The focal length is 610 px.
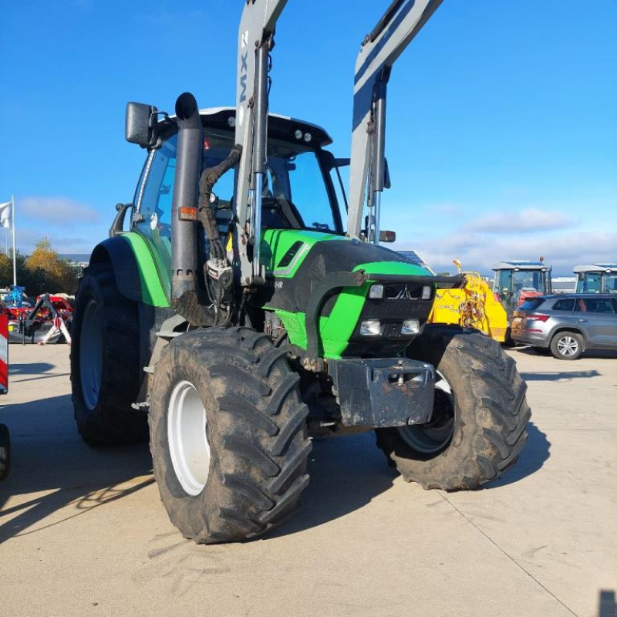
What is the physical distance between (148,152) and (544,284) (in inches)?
694

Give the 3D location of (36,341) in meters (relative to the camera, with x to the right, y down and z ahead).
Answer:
(-7.25, 0.87, 16.12)

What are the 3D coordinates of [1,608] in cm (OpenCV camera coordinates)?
(-137, 134, 270)

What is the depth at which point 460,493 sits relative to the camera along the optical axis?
4.25 meters

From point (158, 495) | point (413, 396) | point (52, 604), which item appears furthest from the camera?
point (158, 495)

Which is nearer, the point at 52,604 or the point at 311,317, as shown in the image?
the point at 52,604

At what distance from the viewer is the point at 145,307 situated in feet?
16.1

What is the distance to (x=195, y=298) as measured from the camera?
404 cm

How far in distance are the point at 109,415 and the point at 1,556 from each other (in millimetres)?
1851

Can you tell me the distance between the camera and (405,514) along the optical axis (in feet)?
12.8

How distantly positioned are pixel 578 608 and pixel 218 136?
3.79 metres

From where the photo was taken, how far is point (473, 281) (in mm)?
14617

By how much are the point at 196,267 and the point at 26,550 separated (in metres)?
1.94

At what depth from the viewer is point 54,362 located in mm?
11641

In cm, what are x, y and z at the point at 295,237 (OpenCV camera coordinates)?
(-9, -46, 394)

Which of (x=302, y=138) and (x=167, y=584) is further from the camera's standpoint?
(x=302, y=138)

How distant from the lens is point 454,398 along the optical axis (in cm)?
404

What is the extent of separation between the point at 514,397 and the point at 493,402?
0.17 m

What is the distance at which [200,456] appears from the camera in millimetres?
3852

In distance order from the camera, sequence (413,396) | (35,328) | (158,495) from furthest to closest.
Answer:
(35,328)
(158,495)
(413,396)

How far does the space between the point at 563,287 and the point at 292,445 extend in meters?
55.8

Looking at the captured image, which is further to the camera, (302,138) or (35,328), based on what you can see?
(35,328)

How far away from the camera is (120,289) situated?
4672 mm
